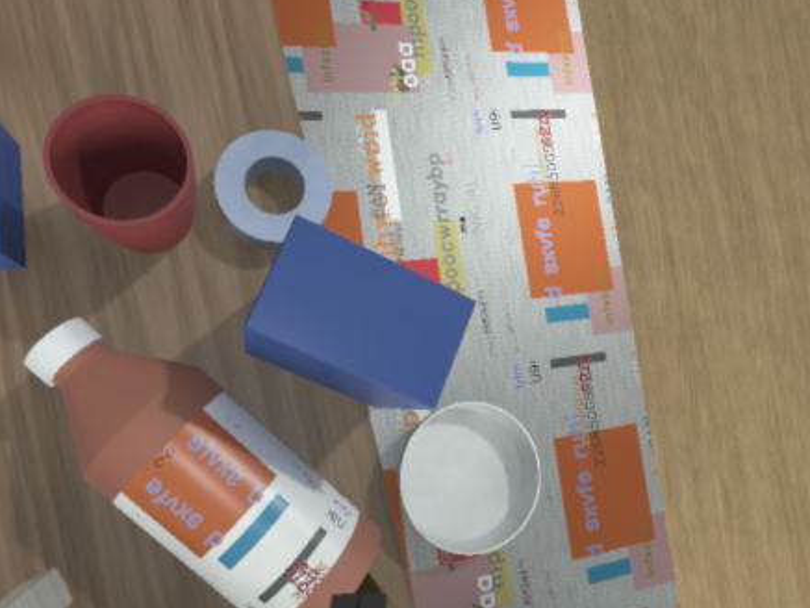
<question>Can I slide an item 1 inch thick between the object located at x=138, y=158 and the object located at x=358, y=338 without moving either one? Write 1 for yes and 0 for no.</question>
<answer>1</answer>
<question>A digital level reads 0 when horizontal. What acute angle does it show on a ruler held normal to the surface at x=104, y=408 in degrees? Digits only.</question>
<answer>58</answer>
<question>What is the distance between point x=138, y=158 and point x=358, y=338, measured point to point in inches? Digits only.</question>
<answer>7</answer>
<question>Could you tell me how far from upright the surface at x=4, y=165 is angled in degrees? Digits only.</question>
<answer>0</answer>
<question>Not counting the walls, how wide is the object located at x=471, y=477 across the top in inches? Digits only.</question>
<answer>3</answer>
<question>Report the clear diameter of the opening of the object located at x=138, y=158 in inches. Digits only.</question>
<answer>2</answer>
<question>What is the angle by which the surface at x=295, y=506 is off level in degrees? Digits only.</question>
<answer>31</answer>
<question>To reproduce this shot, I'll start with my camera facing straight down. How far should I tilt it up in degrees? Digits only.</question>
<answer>18</answer>
